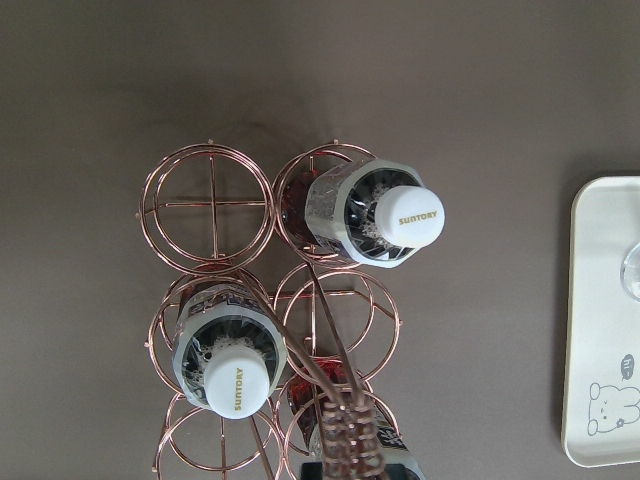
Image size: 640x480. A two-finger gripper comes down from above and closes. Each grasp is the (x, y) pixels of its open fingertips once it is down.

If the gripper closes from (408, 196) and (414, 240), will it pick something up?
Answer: No

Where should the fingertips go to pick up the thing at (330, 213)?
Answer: [[404, 163], [418, 272]]

